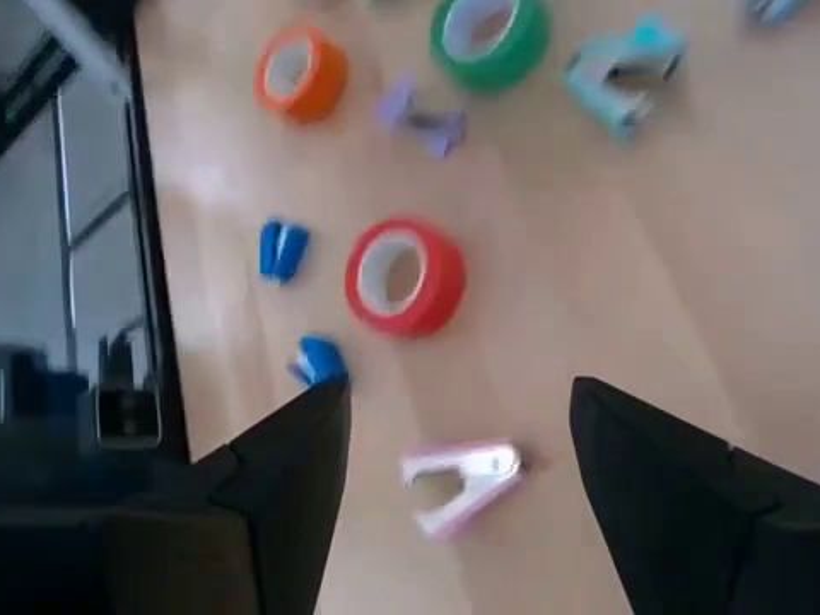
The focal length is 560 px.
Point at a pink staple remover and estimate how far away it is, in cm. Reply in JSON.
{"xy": [487, 463], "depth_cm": 25.5}
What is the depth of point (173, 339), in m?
0.432
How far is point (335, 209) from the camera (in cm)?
35.7
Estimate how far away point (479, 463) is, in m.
0.257
